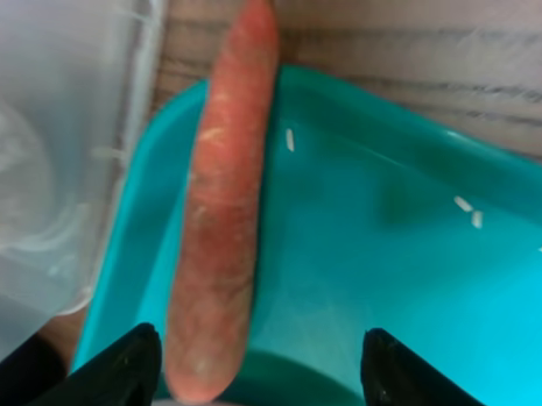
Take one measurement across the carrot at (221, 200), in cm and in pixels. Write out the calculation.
Real size ≈ 2.1 cm
Endpoints: (187, 197), (257, 205)
Apparent size = √((257 - 187)² + (205 - 197)²) = 70 px
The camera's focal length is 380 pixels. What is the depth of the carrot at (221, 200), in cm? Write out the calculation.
Depth = focal length × real size / apparent size = 380 × 2.1 / 70 = 11.4 cm
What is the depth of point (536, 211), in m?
0.113
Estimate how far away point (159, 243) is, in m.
0.148
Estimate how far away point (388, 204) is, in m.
0.124
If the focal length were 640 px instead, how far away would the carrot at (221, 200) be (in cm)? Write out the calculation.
Depth = focal length × real size / apparent size = 640 × 2.1 / 70 = 19.2 cm
